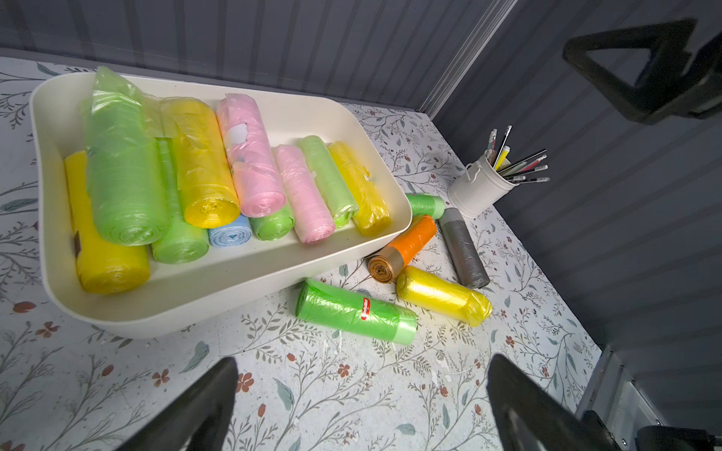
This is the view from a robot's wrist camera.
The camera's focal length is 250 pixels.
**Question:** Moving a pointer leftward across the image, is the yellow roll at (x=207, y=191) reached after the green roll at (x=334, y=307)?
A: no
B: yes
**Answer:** B

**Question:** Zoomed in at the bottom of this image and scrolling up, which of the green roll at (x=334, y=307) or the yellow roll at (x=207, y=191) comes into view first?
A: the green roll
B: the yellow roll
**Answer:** A

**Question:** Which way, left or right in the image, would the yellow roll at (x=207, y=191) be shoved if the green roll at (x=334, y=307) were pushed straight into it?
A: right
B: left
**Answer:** B

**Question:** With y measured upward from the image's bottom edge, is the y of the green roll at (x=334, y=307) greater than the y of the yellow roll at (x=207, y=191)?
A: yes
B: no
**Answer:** B

